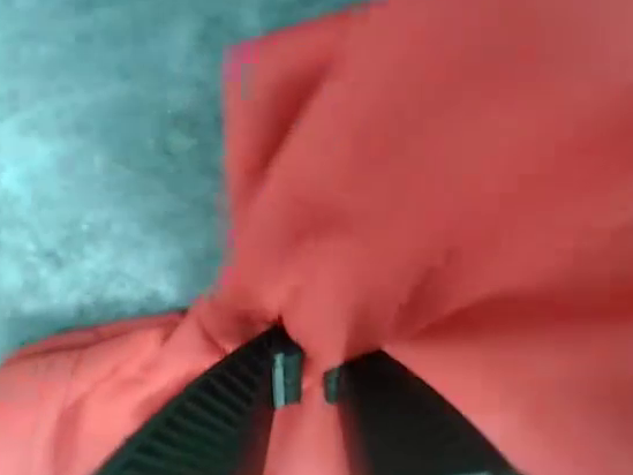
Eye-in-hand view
Camera-to-point at column 255, row 385 range (cm)?
=> Roughly 10.7 cm from the viewpoint.
Is it the case that the point at column 129, row 107 is closer to the camera than the point at column 4, row 419? Return a boolean.
=> True
State how much farther from the camera the point at column 138, row 251 is than the point at column 193, row 6. Measure in cm.
=> Around 2.3 cm deeper.
What is the depth value of the point at column 60, row 356 (cm)?
=> It's 11.5 cm away.
Tell me the distance from the viewpoint to the point at column 384, row 362. Measure in cm.
=> 11.6 cm from the camera.
